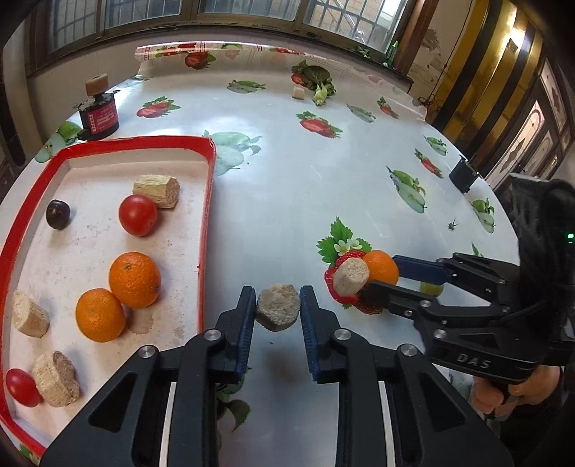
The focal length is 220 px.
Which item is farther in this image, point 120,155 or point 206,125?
point 206,125

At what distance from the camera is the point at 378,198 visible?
9.71 inches

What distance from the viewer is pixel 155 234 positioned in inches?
6.19

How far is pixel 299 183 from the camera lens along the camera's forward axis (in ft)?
0.746

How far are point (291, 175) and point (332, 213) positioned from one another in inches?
2.40

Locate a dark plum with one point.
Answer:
(58, 214)

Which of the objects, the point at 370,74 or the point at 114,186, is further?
the point at 370,74

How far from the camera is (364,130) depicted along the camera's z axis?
36.8 cm

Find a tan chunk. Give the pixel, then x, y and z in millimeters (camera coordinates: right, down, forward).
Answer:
(277, 306), at (1, 37, 112)

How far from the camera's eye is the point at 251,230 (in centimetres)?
18.2

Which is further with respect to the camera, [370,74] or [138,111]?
[370,74]

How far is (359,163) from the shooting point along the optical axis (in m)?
0.284

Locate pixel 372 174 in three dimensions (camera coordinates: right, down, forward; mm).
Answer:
(131, -84, 275)

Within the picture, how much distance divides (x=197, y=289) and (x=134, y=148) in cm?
16.2

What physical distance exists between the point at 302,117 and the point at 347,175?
150 millimetres

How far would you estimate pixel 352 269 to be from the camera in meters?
0.150

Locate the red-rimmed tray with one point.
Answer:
(210, 200)

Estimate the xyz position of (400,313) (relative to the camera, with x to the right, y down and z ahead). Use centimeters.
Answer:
(8.1, 5.0, 12.1)

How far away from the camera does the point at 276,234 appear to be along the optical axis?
0.607 feet

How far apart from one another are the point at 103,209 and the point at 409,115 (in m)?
0.793
